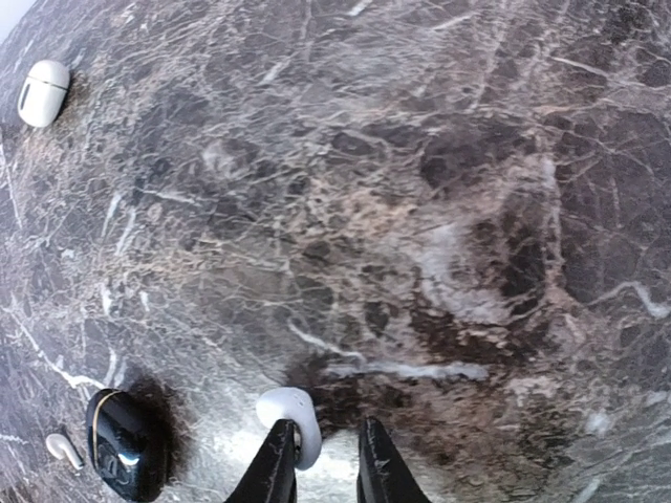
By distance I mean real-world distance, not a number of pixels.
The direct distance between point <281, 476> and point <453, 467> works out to 54 millimeters.
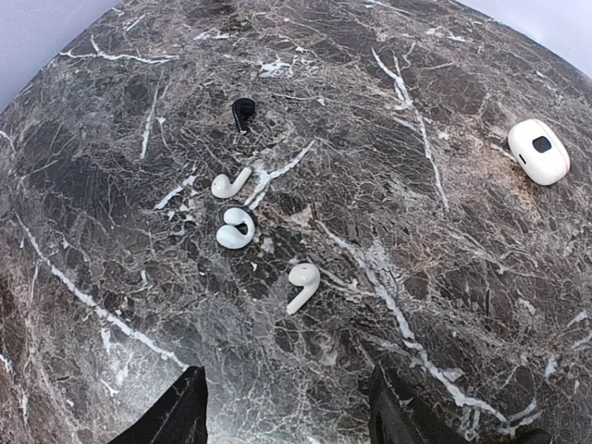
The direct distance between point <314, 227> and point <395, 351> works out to 92 millimeters.
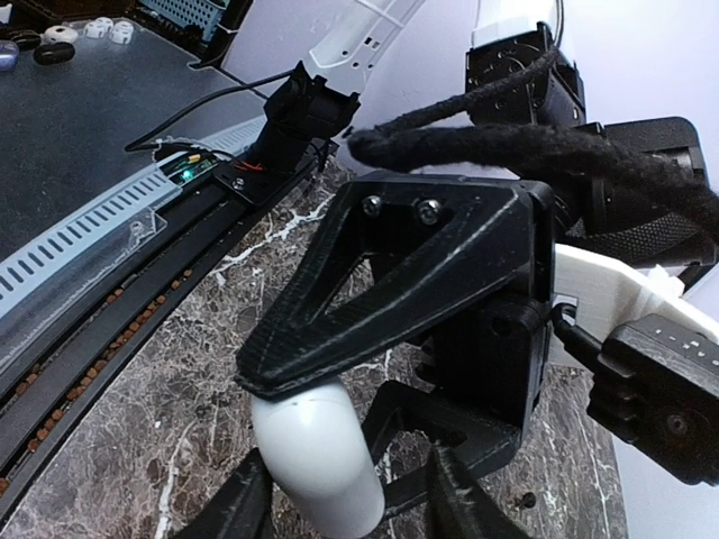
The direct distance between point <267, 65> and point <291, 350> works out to 670 millimeters.
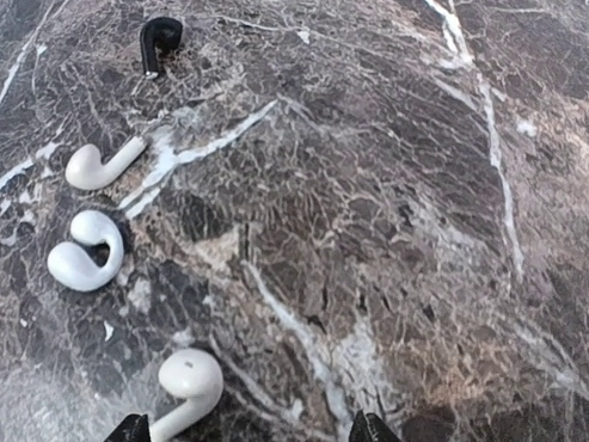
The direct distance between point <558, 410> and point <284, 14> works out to 189 millimeters.
